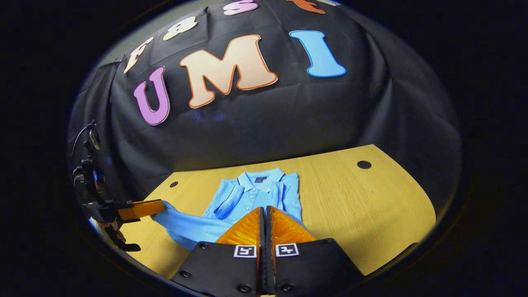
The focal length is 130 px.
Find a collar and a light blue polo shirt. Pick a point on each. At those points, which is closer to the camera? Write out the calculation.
Collar: at (274, 173), depth ≈ 46.3 cm
Light blue polo shirt: at (262, 189), depth ≈ 39.9 cm
Comparison: 39.9 < 46.3
Closer: light blue polo shirt
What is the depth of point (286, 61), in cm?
36.5
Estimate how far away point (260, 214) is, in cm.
12.0
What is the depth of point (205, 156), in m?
0.566
